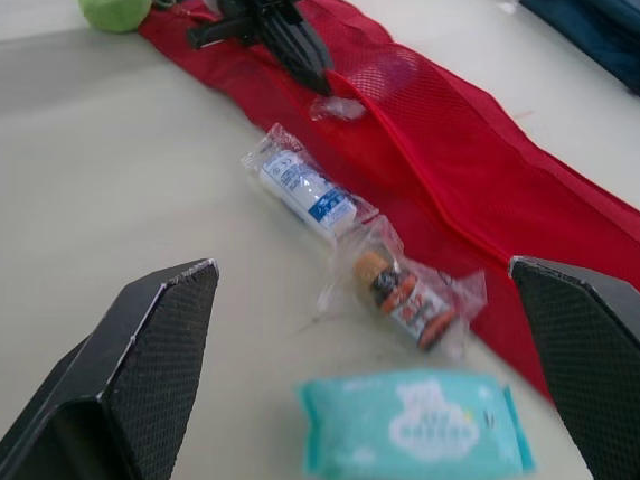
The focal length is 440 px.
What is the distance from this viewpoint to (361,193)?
0.965ft

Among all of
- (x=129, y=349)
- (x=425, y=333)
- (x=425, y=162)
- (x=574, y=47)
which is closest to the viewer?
(x=129, y=349)

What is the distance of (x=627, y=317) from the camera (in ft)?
0.219

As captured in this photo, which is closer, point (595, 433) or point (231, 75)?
point (595, 433)

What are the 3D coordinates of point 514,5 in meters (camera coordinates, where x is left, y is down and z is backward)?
(-0.240, -0.290, -0.541)

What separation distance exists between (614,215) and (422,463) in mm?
249

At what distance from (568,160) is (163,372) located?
38.0 centimetres

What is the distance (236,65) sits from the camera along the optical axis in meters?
0.352

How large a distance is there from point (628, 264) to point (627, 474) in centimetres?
28.2

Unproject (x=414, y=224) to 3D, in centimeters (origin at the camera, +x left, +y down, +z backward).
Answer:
(-6.1, -1.0, -28.4)

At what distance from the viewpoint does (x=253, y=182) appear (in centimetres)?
30.0

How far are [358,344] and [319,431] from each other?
5.8 centimetres

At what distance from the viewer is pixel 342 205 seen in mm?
273

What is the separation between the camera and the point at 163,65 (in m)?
0.367

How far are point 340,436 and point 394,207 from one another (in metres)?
0.154

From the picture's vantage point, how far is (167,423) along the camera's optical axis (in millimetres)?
71

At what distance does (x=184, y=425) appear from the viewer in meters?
0.079

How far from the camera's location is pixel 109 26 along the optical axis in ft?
1.221

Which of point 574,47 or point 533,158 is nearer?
point 533,158

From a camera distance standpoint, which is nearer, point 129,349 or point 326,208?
point 129,349

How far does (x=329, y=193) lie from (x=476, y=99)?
0.182 meters

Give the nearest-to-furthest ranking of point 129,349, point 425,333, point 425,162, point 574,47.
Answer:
point 129,349 → point 425,333 → point 425,162 → point 574,47

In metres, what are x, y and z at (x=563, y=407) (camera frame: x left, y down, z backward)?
(-0.046, 0.031, -0.081)
